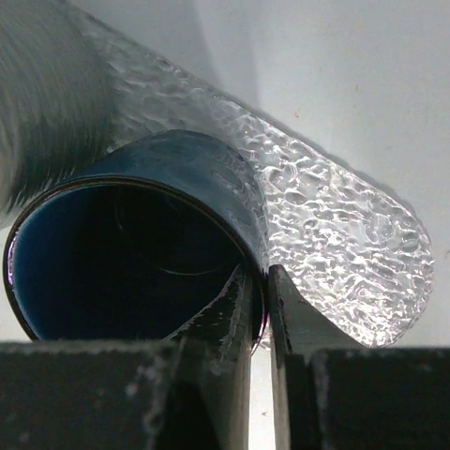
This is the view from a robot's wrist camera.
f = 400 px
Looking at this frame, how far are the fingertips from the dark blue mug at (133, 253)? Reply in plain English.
From the fingertips, the distance to the dark blue mug at (133, 253) comes to 3.4 inches.
